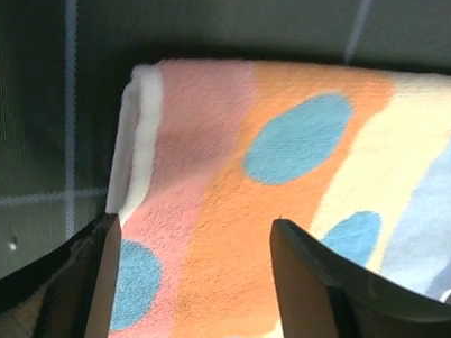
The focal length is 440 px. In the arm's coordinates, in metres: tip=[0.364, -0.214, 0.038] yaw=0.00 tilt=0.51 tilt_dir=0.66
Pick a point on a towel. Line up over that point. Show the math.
Towel: pixel (397, 167)
Where the gripper would land: (177, 197)
Gap right in the image ≈ 0.111 m
Gap up in the image ≈ -0.015 m (as if seen from straight overhead; perspective puts the point's pixel above the landing spot)
Image right, in the arm's axes = (cos(yaw), sin(yaw)) = (cos(0.00), sin(0.00)) = (1.000, 0.000)
Image up, in the arm's axes = (-sin(yaw), cos(yaw)) = (0.000, 1.000)
Move = gap right · image right + gap up · image up = 0.111 · (1.000, 0.000) + (-0.015) · (0.000, 1.000) = (0.111, -0.015) m
Target = tip + move = (0.364, -0.214) + (0.111, -0.015) = (0.475, -0.229) m
Distance to move = √(0.111² + (-0.015)²) = 0.112 m
Lined up before moving (within 0.02 m)? 0.112 ≥ 0.02, so no
